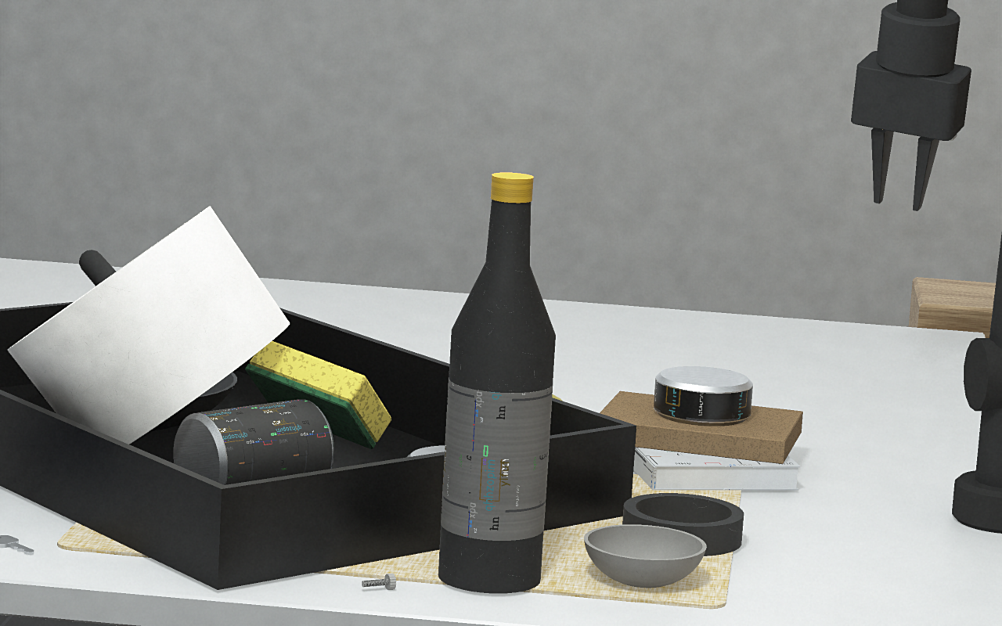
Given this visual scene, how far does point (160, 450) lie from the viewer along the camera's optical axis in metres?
2.291

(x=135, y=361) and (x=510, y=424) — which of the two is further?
(x=135, y=361)

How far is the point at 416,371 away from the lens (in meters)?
2.377

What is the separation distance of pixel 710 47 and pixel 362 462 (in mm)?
3323

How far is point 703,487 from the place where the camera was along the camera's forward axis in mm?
2276

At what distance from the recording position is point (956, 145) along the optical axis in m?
5.525

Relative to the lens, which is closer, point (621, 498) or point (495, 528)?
point (495, 528)

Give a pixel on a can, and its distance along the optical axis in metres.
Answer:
[703,396], 2.313 metres

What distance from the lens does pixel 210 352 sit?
2107 millimetres

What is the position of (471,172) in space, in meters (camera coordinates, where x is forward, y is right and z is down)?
(5.567, -0.060, -0.289)

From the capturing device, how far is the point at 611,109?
18.148 feet

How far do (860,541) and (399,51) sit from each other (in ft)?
11.387

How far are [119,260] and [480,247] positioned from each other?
0.752m

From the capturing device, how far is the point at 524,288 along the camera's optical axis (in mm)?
1937

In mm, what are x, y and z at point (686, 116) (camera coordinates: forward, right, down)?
(5530, 379, -401)

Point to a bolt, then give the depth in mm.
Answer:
(386, 581), 1962 mm

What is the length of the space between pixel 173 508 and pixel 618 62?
3.633 meters

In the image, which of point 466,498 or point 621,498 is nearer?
point 466,498

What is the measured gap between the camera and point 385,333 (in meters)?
2.824
